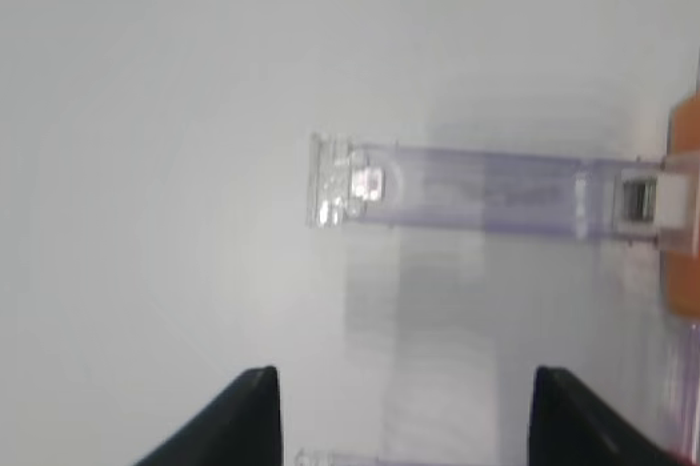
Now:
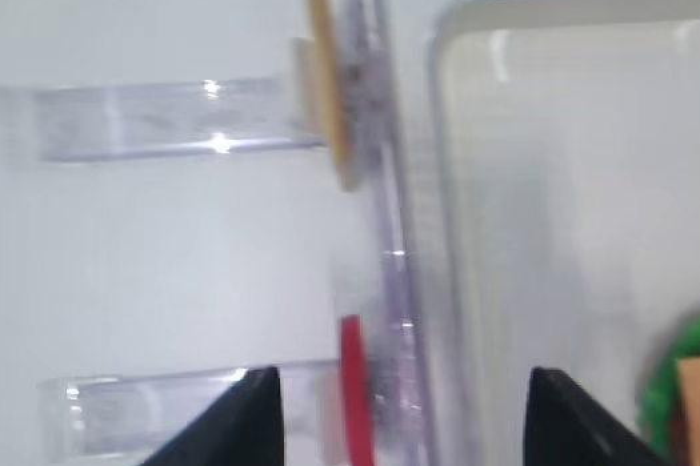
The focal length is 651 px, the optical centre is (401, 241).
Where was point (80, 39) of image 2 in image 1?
[403, 85]
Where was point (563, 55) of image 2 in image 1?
out of view
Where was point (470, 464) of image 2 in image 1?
out of view
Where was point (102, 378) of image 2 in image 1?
[358, 458]
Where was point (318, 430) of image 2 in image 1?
out of view
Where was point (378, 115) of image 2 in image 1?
out of view
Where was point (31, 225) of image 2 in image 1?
[313, 280]
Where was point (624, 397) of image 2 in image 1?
out of view
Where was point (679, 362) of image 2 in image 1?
out of view
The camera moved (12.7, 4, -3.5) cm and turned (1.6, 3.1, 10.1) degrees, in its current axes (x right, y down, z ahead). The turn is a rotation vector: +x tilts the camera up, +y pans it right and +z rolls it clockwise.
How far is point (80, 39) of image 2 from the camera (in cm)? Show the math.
Same point in image 1: (403, 85)
Lens distortion: small
Corrected for the turn = (403, 85) rotated by (-1.6, -3.1, -10.1) degrees = (342, 109)
Parallax in x = 342 − 80 = 262 px
Pixels from centre = 342 − 401 = -59 px
Depth = (focal length × move right − pixels from centre × move ahead) ÷ parallax = (651 × 12.7 − (-59) × (-3.5)) ÷ 262 = (8267.7 − 206.5) ÷ 262 = 8061.2 ÷ 262 = 30.8 cm
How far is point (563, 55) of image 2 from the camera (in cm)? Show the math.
Same point in image 1: out of view, so can't triangulate
Depth ≈ 32.6 cm
